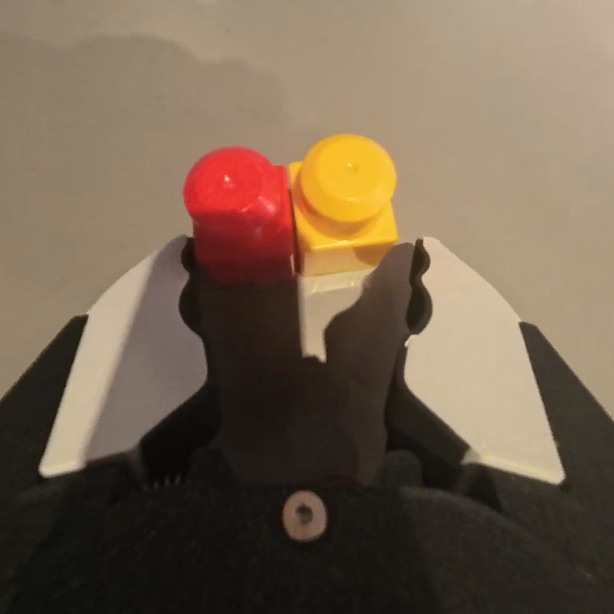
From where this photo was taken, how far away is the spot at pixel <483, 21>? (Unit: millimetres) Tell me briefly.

Looking through the camera, the spot at pixel <483, 21> is about 166 millimetres away.

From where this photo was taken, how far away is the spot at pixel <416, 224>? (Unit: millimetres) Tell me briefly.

Looking through the camera, the spot at pixel <416, 224> is about 153 millimetres away.

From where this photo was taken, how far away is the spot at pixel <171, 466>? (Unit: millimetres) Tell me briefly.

Looking through the camera, the spot at pixel <171, 466> is about 72 millimetres away.

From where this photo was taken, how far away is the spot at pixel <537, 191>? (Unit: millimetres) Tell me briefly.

Looking through the camera, the spot at pixel <537, 191> is about 155 millimetres away.

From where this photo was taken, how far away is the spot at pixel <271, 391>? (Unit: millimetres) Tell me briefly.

Looking through the camera, the spot at pixel <271, 391> is about 145 millimetres away.

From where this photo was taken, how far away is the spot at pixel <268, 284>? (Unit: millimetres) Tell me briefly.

Looking through the camera, the spot at pixel <268, 284> is about 149 millimetres away.

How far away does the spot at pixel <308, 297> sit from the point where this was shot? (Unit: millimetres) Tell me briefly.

From the lens, the spot at pixel <308, 297> is about 149 millimetres away.

